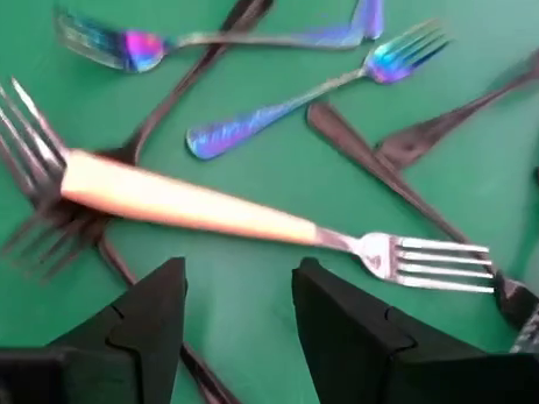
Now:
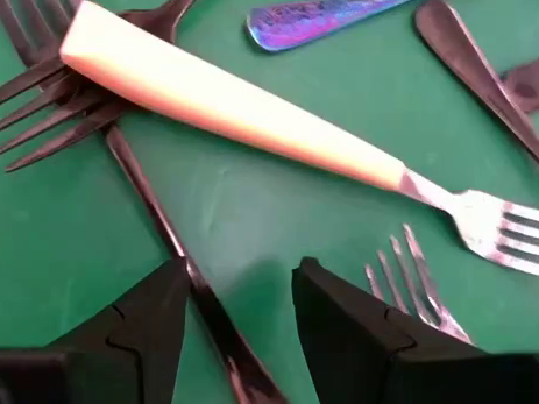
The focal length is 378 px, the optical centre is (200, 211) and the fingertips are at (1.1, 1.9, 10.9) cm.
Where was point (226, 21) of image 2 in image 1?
[172, 143]
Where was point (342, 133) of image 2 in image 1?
[267, 209]
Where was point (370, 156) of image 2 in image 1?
[290, 222]
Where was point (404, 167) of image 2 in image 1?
[315, 225]
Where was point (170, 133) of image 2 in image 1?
[142, 234]
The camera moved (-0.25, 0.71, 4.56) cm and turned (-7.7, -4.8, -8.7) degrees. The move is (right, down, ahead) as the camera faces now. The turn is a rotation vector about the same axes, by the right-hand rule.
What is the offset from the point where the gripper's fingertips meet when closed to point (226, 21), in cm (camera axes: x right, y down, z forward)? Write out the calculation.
Match in image 1: (172, 143)
Lens distortion: small
Without the rotation = (172, 143) rotated by (7.7, 4.8, 8.7) degrees = (218, 88)
Parallax in y = 88 − 21 = 67 px
Pixels from centre = 88 − 211 = -123 px
Depth = (focal length × move down − pixels from centre × move ahead) ÷ parallax = (378 × 0.71 − (-123) × 4.56) ÷ 67 = (268.38 − (-560.88)) ÷ 67 = 829.26 ÷ 67 = 12.4 cm
Right of the camera = (x − centre x) × depth ÷ focal length = (226 − 200) × 12.4 ÷ 378 = 0.9 cm
Down from the camera = (y − centre y) × depth ÷ focal length = (21 − 211) × 12.4 ÷ 378 = -6.2 cm
From the fingertips = (right, down, depth) − fingertips = (0.9, -6.2, 12.4) − (1.1, 1.9, 10.9) = (-0.2, -8.1, 1.5) cm
Would closing now pinch that exact spot? no
